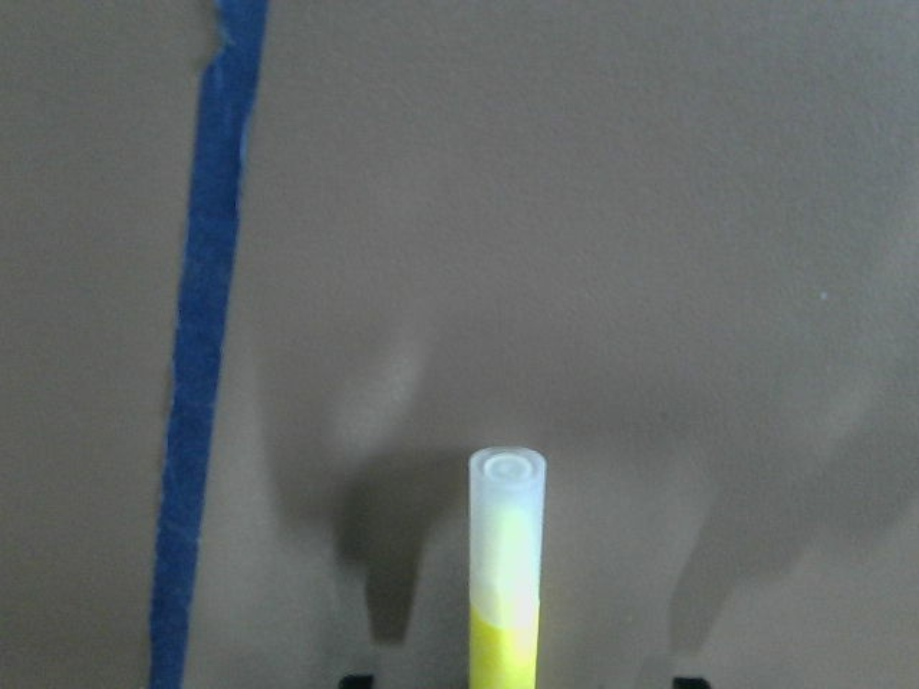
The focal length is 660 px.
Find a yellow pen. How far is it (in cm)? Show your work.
Location: (506, 576)
Endpoints: (470, 568), (540, 568)
Apparent size = 540 - 470 = 70 px
Actual size ≈ 1.5 cm
Depth = focal length × actual size / apparent size = 660 × 1.5 / 70 = 14.1 cm
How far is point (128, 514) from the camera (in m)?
0.153
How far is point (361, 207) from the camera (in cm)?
12.6
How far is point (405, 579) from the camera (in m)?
0.156
